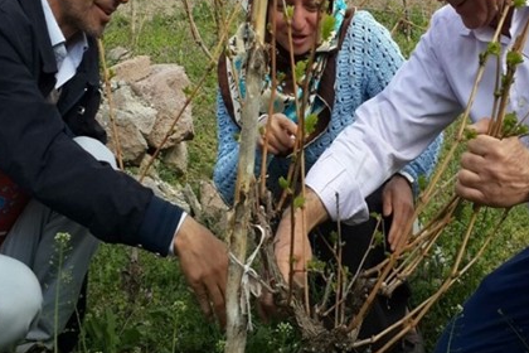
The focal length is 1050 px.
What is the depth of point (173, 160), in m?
5.879
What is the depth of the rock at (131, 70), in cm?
669.5
